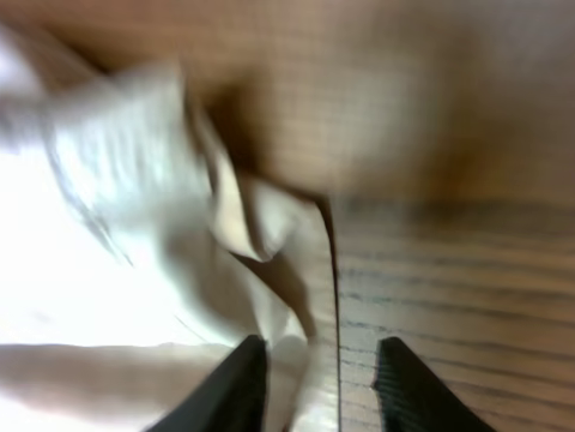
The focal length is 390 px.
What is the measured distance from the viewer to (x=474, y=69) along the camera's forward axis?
0.330 feet

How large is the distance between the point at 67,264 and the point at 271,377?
94 mm

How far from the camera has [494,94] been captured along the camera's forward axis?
0.331 feet

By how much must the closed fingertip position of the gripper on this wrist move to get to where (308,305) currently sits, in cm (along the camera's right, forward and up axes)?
(0.0, 4.7, 0.2)

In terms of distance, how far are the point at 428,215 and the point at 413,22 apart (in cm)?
5.5

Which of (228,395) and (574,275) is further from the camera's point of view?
(574,275)

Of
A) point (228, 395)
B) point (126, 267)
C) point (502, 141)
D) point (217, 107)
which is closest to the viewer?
point (228, 395)

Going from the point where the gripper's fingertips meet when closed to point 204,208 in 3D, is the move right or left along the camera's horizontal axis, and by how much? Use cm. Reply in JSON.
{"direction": "left", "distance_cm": 3.6}

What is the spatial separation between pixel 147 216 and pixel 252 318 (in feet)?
0.170

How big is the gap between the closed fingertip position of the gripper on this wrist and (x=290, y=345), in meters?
0.055

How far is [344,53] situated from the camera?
0.111 metres

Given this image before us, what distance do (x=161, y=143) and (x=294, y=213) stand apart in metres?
0.048

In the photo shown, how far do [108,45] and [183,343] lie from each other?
0.380 ft

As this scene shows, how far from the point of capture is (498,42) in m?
0.097

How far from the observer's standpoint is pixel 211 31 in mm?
122

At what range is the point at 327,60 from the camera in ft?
0.370

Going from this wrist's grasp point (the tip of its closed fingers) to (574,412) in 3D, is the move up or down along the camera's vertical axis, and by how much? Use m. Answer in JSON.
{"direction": "down", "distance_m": 0.031}

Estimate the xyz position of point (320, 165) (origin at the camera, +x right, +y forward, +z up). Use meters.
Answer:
(0.011, 0.124, 0.016)

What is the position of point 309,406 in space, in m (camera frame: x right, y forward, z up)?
(0.009, 0.157, -0.077)

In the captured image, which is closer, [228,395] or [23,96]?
[228,395]

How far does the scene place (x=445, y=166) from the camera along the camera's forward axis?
11.1cm

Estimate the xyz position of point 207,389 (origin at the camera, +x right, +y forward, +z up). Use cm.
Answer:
(-1.3, 6.7, -2.9)

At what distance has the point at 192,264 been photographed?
0.460 ft

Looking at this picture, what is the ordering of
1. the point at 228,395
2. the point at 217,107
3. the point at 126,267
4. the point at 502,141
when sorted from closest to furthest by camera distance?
the point at 228,395 → the point at 502,141 → the point at 217,107 → the point at 126,267

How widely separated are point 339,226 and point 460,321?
0.051m

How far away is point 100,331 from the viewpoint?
17.9 cm

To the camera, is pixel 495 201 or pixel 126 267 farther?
pixel 126 267
